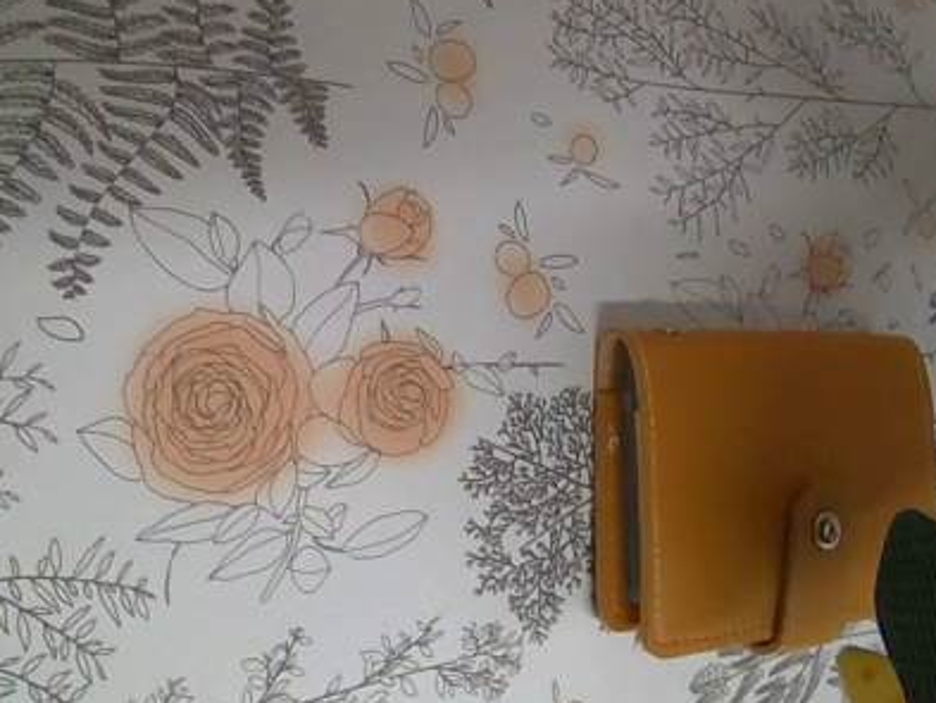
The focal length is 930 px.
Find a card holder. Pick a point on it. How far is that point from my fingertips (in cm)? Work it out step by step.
Where the fingertips would meet: pixel (426, 558), depth: about 9.4 cm
Card holder: pixel (758, 480), depth: about 22.9 cm
Forward = object depth - fingertip depth = 22.9 - 9.4 = 13.5 cm
Right of the fingertips: about 8.5 cm
Down from the fingertips: about 3.1 cm
Total distance = sqrt(forward^2 + right^2 + down^2) = sqrt(13.5^2 + 8.5^2 + 3.1^2) = 16.3 cm
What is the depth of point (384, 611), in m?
0.207
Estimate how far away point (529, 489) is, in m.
0.225
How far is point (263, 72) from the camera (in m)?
0.211
